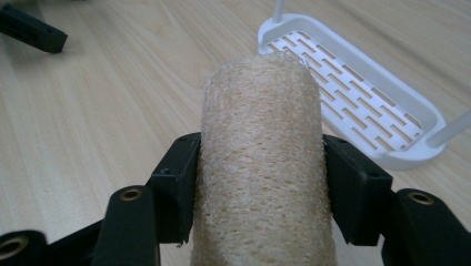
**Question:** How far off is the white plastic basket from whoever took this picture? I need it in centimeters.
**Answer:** 19.2 cm.

